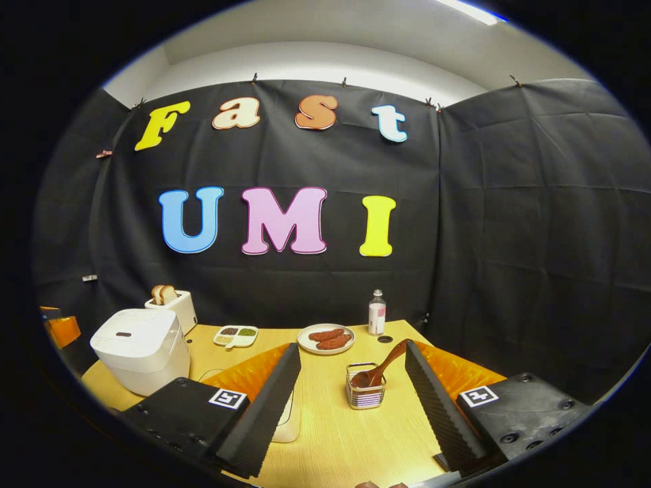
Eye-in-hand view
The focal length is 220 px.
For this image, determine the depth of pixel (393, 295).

1021 mm

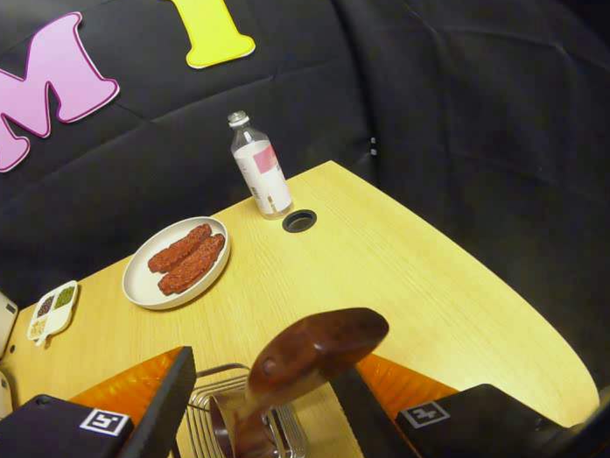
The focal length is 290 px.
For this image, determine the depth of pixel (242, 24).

472 mm

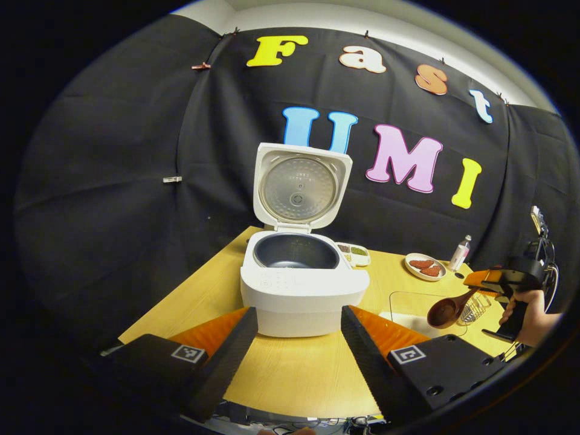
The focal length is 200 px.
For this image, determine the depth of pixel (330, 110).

708 mm

